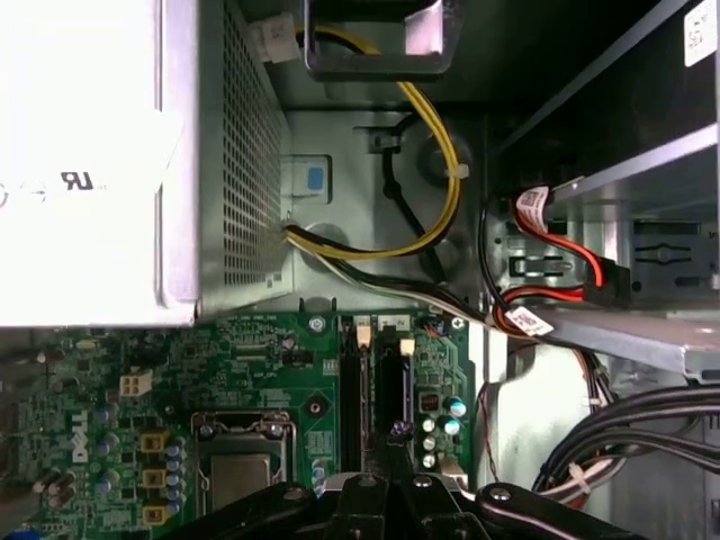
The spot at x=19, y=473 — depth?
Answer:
About 22.6 centimeters from the camera.
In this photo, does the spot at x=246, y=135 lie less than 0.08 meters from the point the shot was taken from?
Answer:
Nope
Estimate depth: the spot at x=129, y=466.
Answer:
22.8 centimeters from the camera.
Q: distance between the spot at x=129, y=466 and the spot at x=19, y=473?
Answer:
I'd say 5.6 centimeters.
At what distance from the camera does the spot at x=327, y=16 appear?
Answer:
Looks like 9.4 centimeters.
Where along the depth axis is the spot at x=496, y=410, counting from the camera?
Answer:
The spot at x=496, y=410 sits about 24.7 centimeters away.
